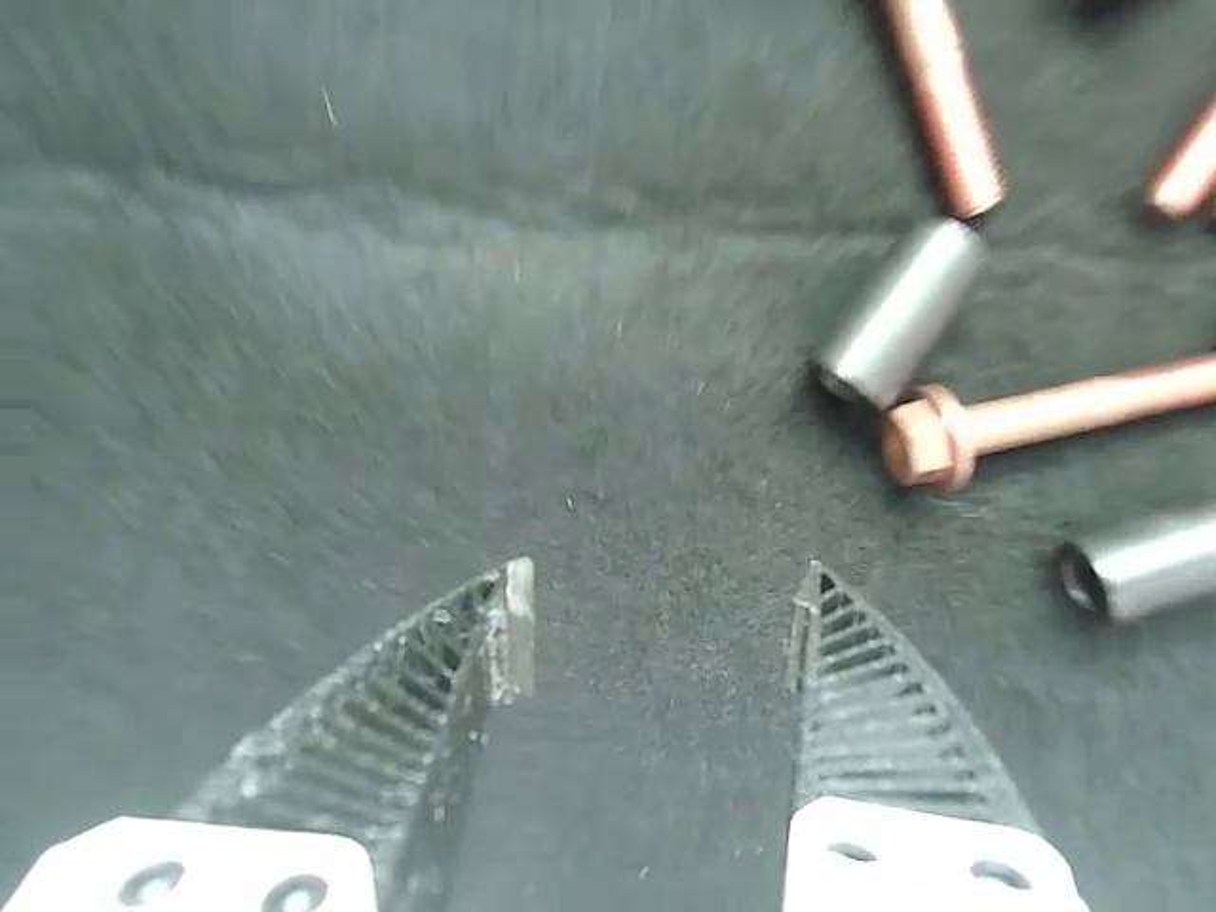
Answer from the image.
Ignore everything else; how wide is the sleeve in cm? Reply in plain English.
Probably around 1.5 centimetres.
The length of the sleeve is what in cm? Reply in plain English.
I'd say 3.5 centimetres.
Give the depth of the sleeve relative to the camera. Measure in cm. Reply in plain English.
14.7 centimetres.
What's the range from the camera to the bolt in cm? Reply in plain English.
Around 15.4 centimetres.
